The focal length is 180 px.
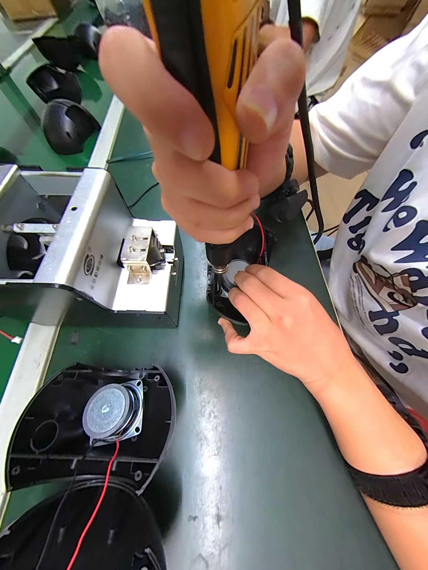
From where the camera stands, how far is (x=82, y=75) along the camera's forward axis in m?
0.663

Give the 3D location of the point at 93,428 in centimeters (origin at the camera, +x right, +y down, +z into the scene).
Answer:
(-11.0, 13.1, 16.6)

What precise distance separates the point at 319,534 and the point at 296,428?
0.083m

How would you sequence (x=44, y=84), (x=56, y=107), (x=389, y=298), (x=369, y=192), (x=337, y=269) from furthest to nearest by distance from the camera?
(x=44, y=84)
(x=56, y=107)
(x=337, y=269)
(x=369, y=192)
(x=389, y=298)

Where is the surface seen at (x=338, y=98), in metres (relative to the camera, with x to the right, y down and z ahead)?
(0.162, -0.244, 0.237)

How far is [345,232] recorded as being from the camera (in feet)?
1.048

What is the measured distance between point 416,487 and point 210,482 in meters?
0.175

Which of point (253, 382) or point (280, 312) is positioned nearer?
point (280, 312)

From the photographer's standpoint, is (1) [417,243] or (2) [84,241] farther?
(1) [417,243]

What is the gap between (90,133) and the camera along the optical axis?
18.27 inches

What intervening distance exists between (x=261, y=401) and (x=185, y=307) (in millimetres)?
155

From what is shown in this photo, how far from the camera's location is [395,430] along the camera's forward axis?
0.508ft

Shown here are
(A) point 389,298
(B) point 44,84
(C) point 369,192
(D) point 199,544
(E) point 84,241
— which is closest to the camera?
(E) point 84,241

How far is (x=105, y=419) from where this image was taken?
16.9cm

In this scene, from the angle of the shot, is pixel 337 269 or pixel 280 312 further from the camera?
pixel 337 269

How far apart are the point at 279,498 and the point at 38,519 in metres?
0.209

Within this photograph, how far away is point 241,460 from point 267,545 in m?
0.066

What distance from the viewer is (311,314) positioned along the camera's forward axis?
0.157 meters

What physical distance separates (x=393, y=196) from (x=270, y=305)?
22.1 centimetres

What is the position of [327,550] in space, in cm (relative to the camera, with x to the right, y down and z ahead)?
(10.9, 25.4, 17.3)

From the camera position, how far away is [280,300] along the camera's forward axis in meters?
0.159

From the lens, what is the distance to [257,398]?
221 millimetres

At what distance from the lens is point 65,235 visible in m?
0.140
